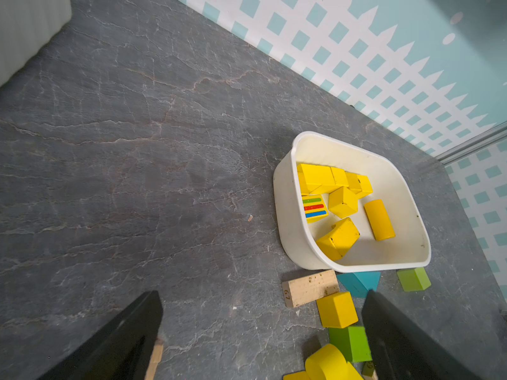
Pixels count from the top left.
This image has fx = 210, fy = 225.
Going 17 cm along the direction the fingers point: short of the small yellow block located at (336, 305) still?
No.

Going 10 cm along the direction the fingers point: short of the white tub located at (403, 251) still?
Yes.

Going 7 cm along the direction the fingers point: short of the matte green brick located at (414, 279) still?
Yes.

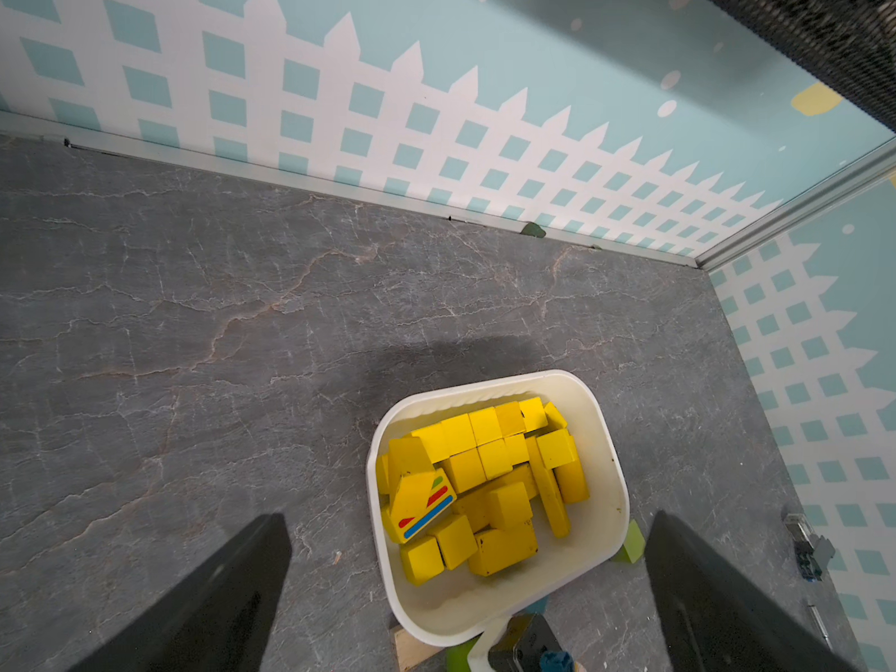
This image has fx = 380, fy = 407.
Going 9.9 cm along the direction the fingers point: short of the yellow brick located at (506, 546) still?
Yes.

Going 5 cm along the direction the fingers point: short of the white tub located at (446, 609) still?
Yes.

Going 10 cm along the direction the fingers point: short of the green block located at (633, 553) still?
Yes.

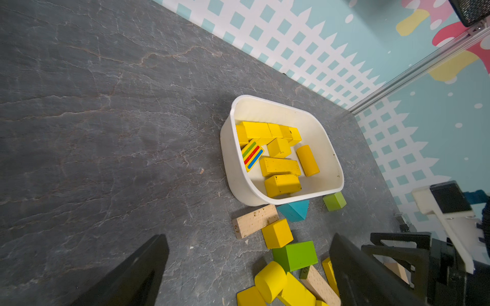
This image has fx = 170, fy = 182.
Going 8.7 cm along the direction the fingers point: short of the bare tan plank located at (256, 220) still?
Yes.

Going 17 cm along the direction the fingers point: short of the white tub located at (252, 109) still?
Yes.

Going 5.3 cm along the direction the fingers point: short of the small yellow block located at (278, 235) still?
Yes.

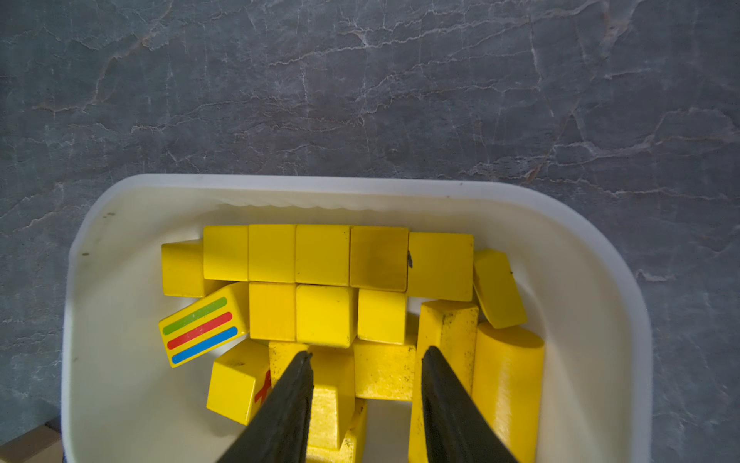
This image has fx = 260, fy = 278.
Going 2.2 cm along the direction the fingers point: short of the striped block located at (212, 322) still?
Yes.

